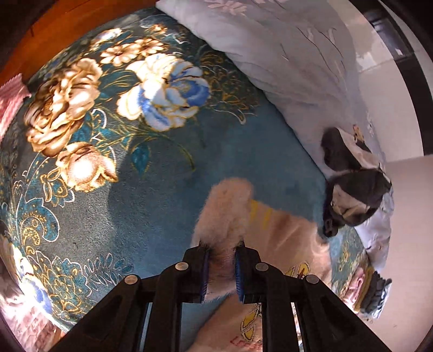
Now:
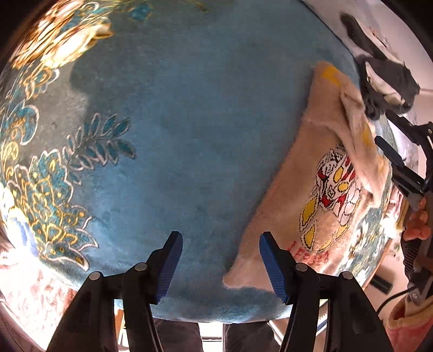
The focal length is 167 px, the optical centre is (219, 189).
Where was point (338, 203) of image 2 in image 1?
hidden
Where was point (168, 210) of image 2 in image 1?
hidden
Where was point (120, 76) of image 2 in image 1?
[126, 232]
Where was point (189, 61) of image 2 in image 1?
[175, 235]
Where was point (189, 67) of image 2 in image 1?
[174, 240]
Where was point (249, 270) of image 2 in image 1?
[204, 349]
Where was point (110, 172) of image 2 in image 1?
hidden
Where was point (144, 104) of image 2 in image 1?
[144, 260]
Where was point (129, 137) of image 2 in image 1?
hidden
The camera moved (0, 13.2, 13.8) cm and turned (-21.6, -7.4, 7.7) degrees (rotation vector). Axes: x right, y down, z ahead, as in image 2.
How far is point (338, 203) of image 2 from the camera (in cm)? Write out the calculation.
In image 1: hidden, so can't triangulate
Depth ≈ 25.9 cm
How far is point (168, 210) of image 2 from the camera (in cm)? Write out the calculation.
In image 1: hidden, so can't triangulate
Depth ≈ 19.1 cm
